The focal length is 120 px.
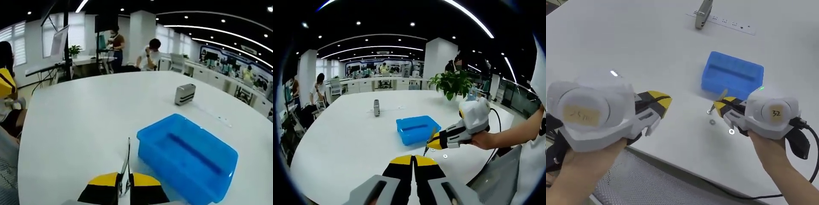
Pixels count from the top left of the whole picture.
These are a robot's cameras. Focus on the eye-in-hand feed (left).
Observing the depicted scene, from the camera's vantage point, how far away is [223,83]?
1.96 metres

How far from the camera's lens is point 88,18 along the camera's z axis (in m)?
3.52

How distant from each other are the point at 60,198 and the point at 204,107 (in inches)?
20.55

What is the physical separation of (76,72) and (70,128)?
253.9 cm

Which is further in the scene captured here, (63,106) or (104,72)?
(104,72)

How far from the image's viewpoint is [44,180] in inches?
4.83

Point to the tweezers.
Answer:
(126, 163)

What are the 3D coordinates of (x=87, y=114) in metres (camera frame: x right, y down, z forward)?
(-0.138, 0.031, 0.322)

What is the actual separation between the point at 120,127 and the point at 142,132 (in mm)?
100

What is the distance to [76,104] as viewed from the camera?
0.37m

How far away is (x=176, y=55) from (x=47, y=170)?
10.038 ft

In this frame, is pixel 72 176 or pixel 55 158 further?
pixel 55 158

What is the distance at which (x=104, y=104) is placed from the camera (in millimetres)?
384

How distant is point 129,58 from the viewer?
171.24 inches

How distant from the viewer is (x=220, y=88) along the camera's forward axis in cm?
202.9

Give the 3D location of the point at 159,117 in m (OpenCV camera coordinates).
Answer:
(0.066, 0.042, 0.339)

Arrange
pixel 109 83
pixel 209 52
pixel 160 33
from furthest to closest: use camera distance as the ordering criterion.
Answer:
pixel 160 33 > pixel 209 52 > pixel 109 83

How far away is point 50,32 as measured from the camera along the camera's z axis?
9.584 feet
